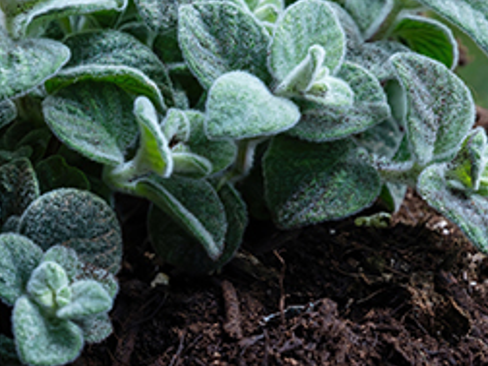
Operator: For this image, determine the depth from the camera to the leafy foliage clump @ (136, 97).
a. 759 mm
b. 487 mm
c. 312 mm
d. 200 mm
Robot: b. 487 mm
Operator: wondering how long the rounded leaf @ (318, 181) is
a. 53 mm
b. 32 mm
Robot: b. 32 mm
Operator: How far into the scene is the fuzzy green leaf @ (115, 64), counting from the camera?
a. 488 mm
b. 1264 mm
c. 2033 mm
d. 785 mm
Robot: a. 488 mm
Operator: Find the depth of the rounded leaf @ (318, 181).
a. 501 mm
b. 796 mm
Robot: a. 501 mm
